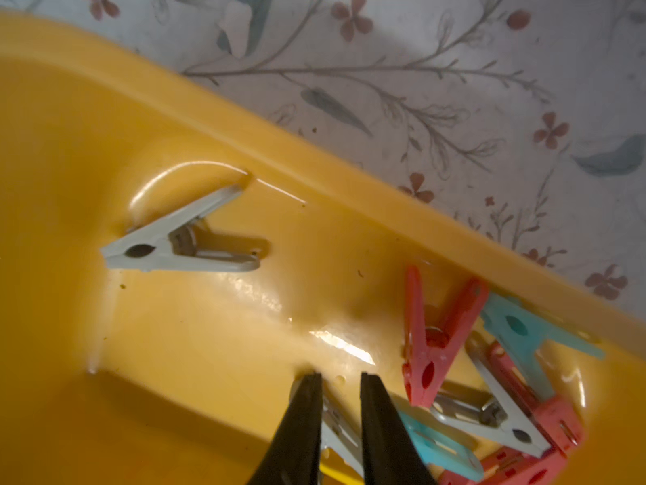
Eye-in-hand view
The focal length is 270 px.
Is the grey clothespin at 158,246 to the gripper's left or to its right? left
Along the line the hand is pointing, how far ahead of the fingertips does the shallow yellow storage box at 123,376 lie (meters)? about 0.023m
gripper-frame offset to the teal clothespin at 519,329 (meters)? right: 0.072m, then up: 0.008m, then forward: 0.020m
Before grasping the red clothespin at 433,346, what lateral and vertical alignment move is needed (meters)? right: 0.037m, then up: 0.002m
How far above or below the gripper's pointing line does the grey clothespin at 158,246 sit in the in-hand camera (meters)? up: 0.040m
In image terms, is the shallow yellow storage box at 123,376 left of the end effector? (yes/no) yes
